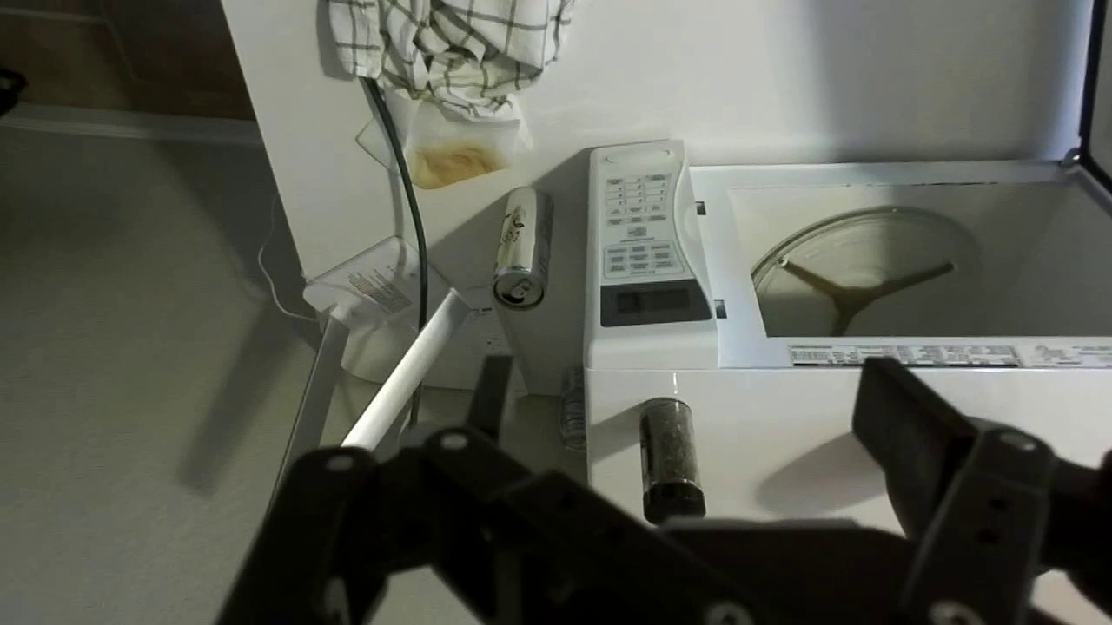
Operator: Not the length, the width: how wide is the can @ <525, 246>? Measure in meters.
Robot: Approximately 0.054 m.
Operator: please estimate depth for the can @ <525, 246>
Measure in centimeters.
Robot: Approximately 65.9 cm.
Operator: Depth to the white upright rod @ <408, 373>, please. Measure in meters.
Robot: Approximately 0.660 m.
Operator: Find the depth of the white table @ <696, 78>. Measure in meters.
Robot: Approximately 0.639 m.
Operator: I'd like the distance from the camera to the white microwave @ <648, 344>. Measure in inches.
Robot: Approximately 18.6 in.
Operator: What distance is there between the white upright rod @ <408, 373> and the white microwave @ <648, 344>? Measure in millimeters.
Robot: Approximately 293 mm.
